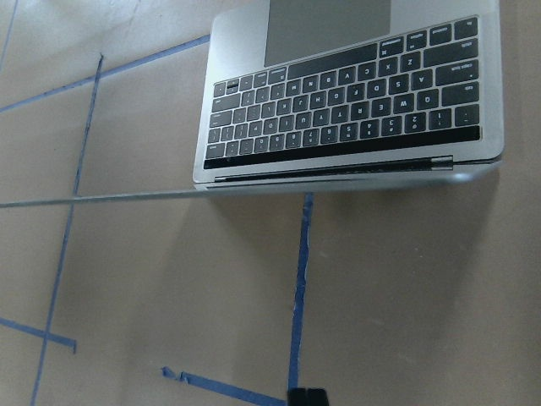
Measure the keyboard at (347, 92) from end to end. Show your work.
Real size ≈ 27.3 cm
Edges: (212, 107), (480, 78)
Size in the image = √((480 - 212)² + (107 - 78)²) = 270 px
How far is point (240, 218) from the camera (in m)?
0.405
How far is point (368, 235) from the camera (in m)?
0.328
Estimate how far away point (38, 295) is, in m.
0.584
